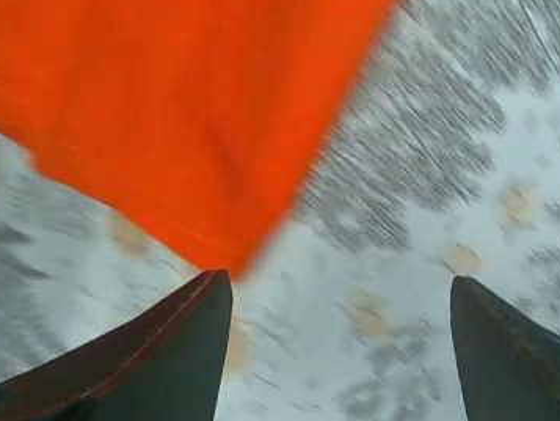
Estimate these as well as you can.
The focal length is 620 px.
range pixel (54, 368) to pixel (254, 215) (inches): 6
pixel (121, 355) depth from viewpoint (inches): 4
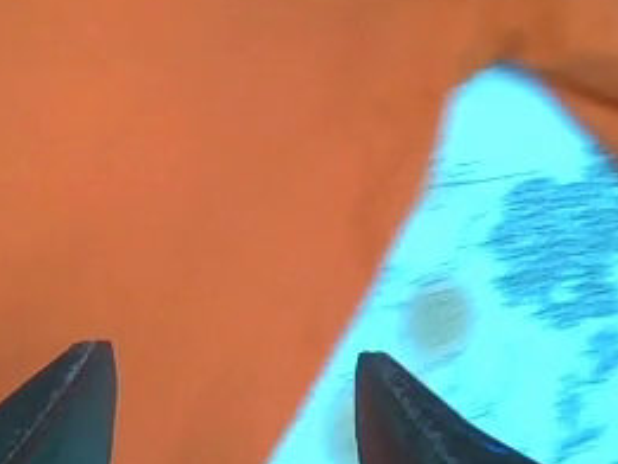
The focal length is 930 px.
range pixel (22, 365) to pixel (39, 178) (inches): 2
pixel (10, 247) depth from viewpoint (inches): 10
